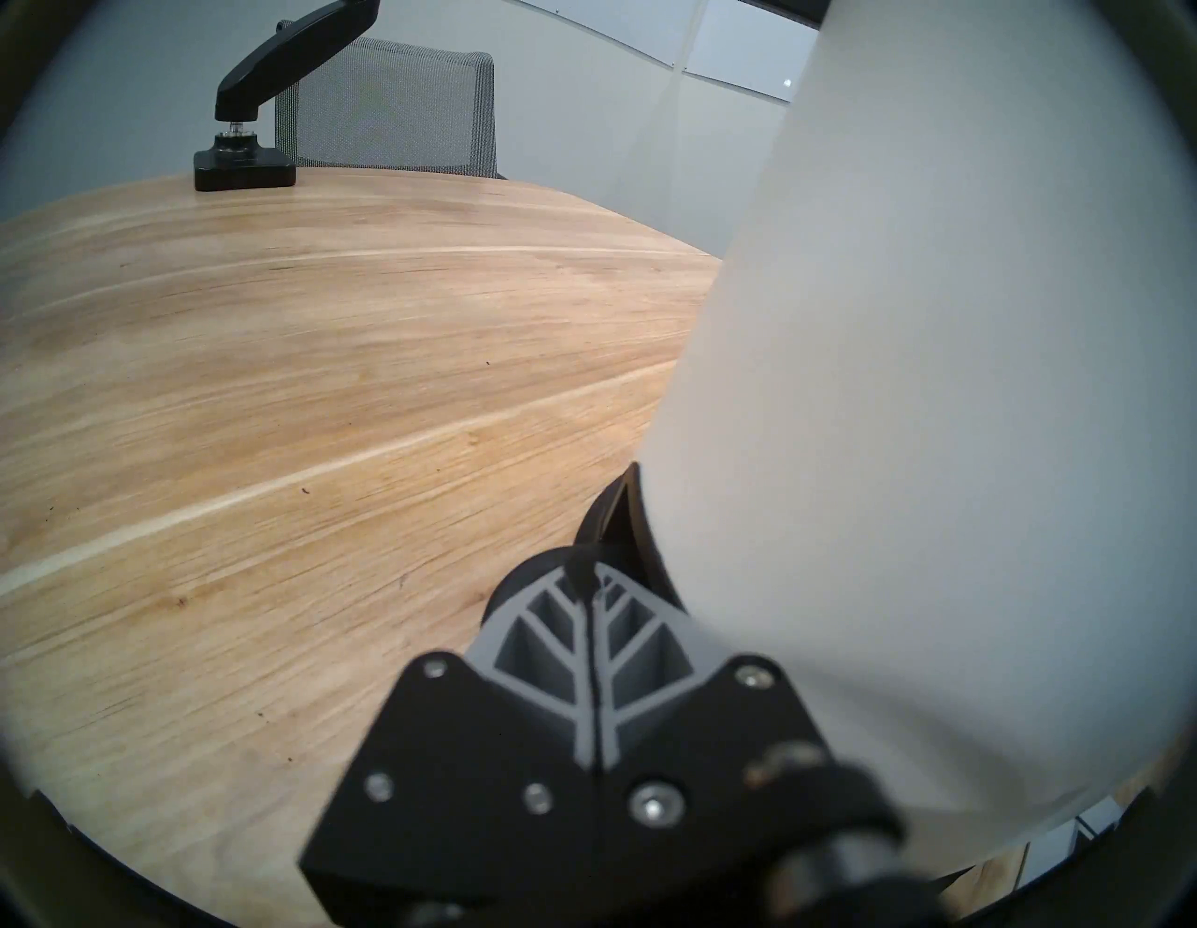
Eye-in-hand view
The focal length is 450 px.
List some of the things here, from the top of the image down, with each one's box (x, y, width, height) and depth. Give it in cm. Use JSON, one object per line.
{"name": "black monitor arm", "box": [194, 0, 186, 191], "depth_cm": 35.6}
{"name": "gray mesh chair", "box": [275, 38, 225, 140], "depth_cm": 73.0}

